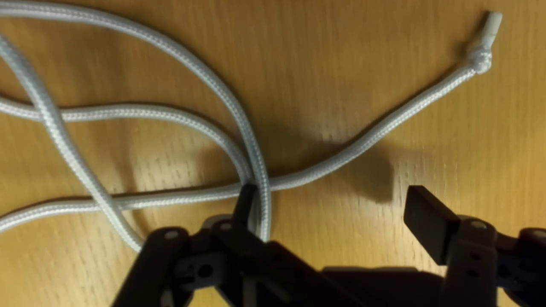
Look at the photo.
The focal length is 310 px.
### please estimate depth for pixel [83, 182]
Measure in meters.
0.148

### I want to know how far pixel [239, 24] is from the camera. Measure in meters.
0.148

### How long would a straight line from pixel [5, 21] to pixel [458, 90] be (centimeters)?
21.8

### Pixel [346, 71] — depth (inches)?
6.2

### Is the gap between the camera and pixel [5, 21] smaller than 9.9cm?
No

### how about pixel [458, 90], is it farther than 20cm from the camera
No

